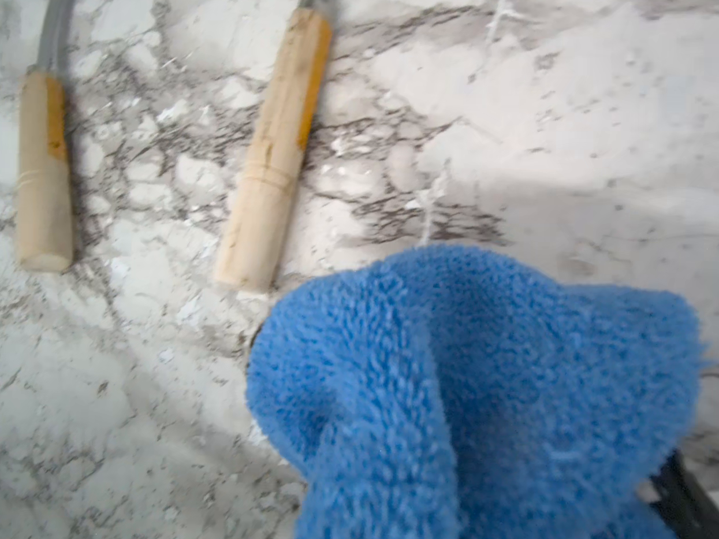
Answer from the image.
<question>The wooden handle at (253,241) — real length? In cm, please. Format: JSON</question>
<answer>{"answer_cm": 12.8}</answer>
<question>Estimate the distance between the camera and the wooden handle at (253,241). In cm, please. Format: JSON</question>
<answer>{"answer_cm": 16.4}</answer>
